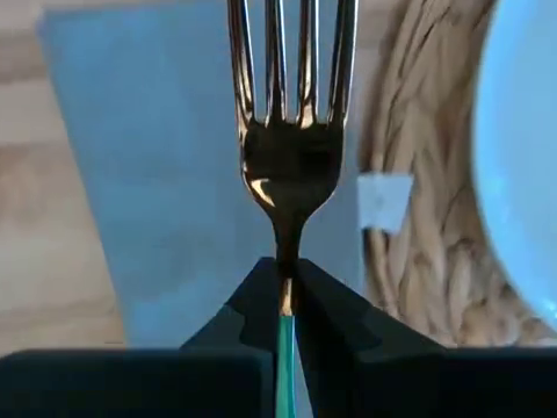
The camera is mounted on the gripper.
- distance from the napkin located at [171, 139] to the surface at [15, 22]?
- 7.7 cm
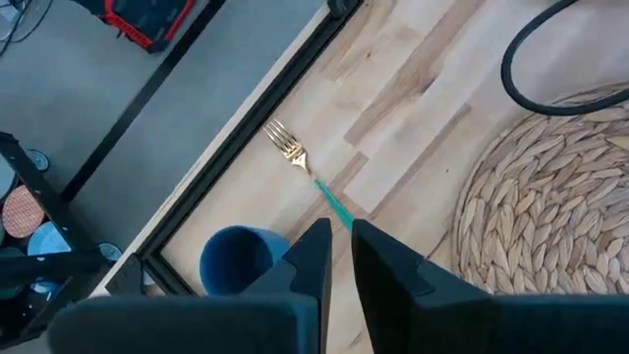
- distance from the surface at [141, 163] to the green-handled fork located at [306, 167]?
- 135.2 cm
